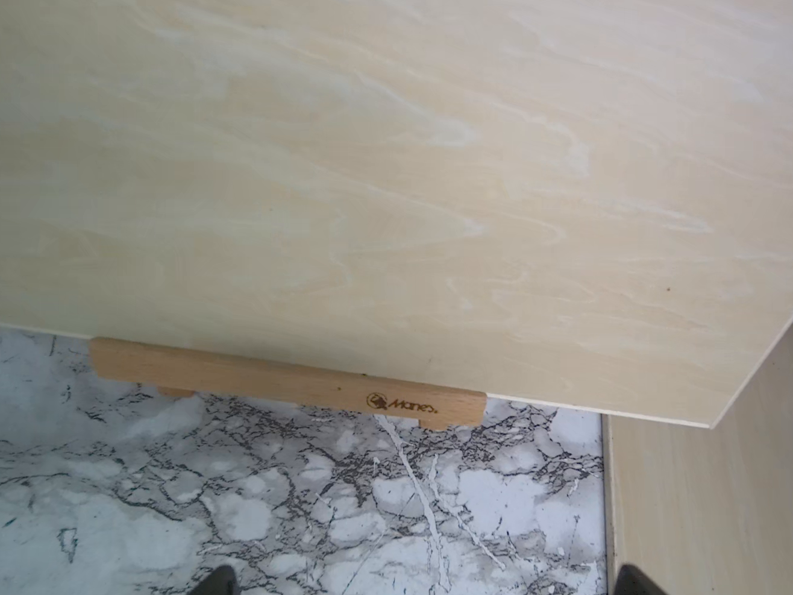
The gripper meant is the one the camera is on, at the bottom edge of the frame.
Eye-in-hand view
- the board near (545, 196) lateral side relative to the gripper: right
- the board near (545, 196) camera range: 6.0 in
